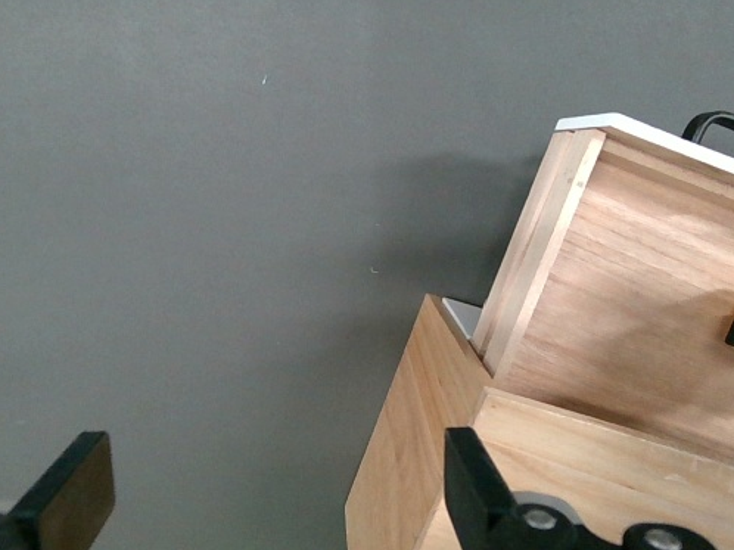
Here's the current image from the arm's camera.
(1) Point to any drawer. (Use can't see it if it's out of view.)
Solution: 635,320
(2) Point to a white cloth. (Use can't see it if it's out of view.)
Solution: can't see it
